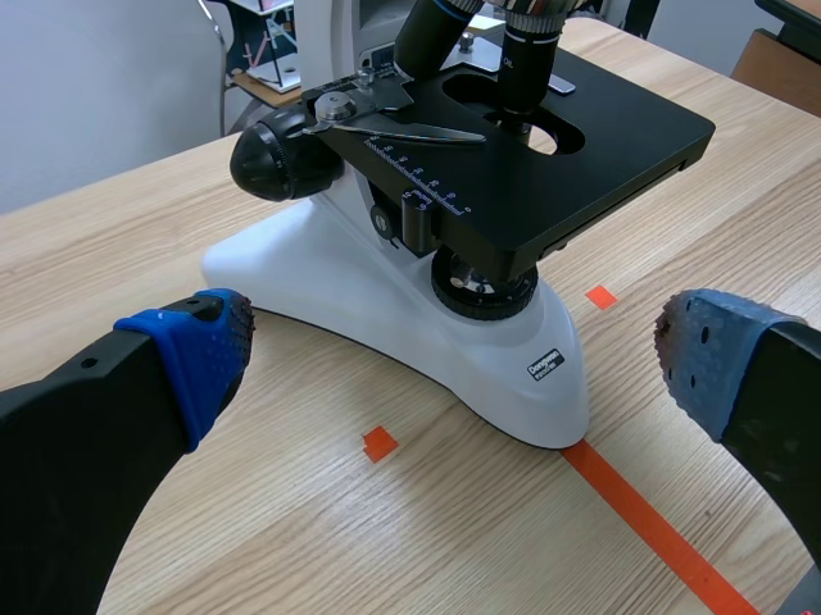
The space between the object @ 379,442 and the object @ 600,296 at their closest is 20 cm.
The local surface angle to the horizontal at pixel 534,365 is 18°.
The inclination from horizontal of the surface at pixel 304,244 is 17°.
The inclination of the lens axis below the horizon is 51°.
